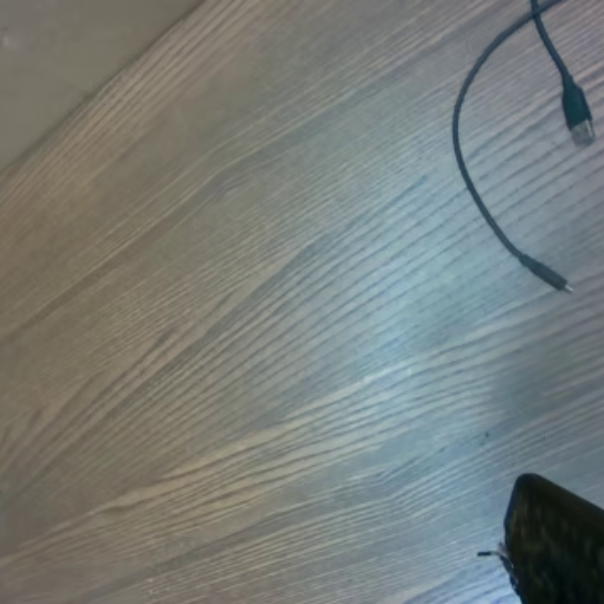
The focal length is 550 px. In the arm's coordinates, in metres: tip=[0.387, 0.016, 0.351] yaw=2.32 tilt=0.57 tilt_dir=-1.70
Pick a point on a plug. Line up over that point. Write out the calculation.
Plug: pixel (577, 123)
Spot straight below the gripper: (419, 345)
Error right in the image ≈ 0.108 m
Error up in the image ≈ 0.163 m
Image right, in the arm's axes = (cos(yaw), sin(yaw)) = (cos(2.32), sin(2.32)) = (-0.681, 0.732)
Image up, in the arm's axes = (-sin(yaw), cos(yaw)) = (-0.732, -0.681)
Move = error right · image right + error up · image up = 0.108 · (-0.681, 0.732) + 0.163 · (-0.732, -0.681) = (-0.193, -0.032) m
Goal = tip + move = (0.387, 0.016) + (-0.193, -0.032) = (0.194, -0.016) m
Distance to move = √((-0.193)² + (-0.032)²) = 0.196 m
Lined up to begin with (within 0.02 m)? 0.196 ≥ 0.02, so no
